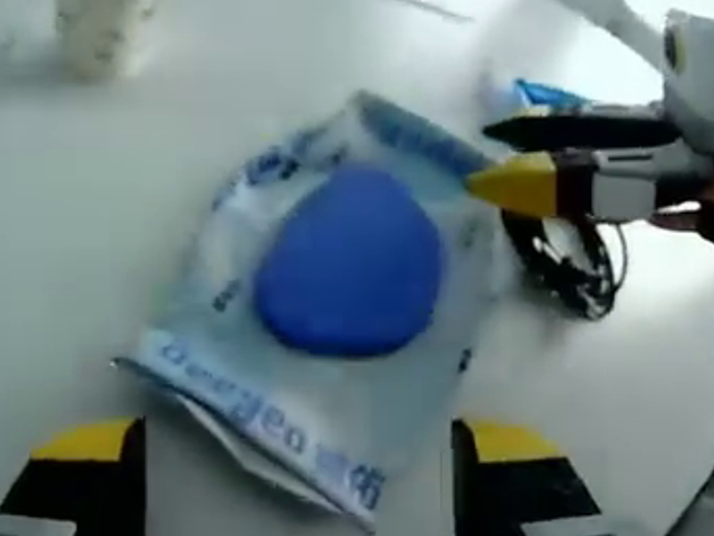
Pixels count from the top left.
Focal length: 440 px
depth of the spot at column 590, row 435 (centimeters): 20.8
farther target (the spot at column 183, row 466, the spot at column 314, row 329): spot at column 314, row 329
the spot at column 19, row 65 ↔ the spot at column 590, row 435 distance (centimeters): 38.4
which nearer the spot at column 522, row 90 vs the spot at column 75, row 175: spot at column 75, row 175
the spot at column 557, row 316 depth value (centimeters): 24.5
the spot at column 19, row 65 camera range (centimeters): 17.8
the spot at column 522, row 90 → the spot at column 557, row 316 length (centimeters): 19.5
